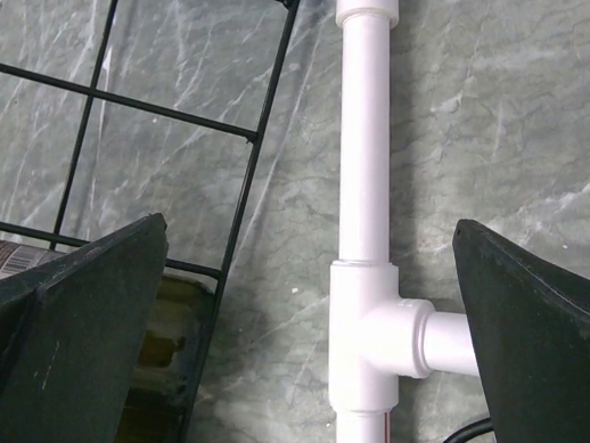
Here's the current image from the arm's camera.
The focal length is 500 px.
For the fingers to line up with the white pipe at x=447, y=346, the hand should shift 57 millimetres right.
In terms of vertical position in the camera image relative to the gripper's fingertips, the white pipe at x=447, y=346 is further down.
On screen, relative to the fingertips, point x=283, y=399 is lower.
